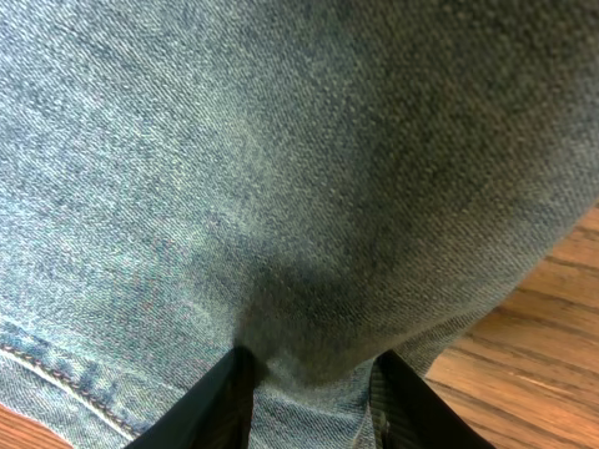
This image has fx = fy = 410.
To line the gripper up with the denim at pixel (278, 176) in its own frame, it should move 0.006 m to the left and 0.045 m up.
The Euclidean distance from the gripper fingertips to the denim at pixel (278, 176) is 0.046 m.
